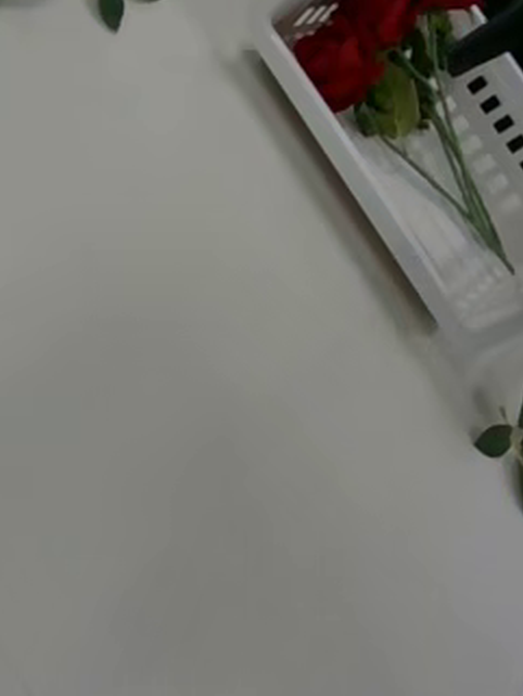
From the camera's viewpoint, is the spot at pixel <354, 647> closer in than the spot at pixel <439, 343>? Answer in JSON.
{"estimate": true}
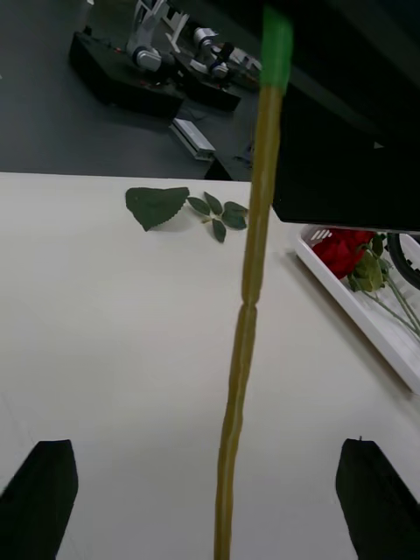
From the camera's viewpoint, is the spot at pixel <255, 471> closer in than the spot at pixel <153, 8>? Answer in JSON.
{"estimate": true}
